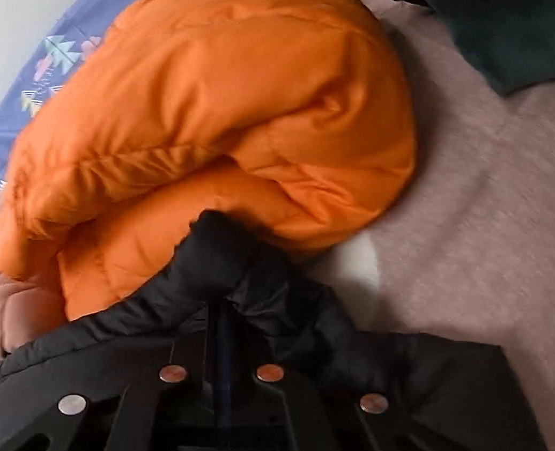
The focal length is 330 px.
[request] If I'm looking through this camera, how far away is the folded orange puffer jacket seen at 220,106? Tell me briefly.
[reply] Roughly 89 millimetres.
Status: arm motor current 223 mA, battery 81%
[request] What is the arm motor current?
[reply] The arm motor current is 223 mA.
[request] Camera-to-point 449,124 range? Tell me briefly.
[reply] I'd say 108 millimetres.
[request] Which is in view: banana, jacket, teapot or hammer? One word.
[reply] Jacket
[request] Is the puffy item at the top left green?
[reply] No, it's orange.
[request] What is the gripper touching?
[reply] Dark, puffy fabric
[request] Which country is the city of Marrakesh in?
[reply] Marrakesh is in Morocco.
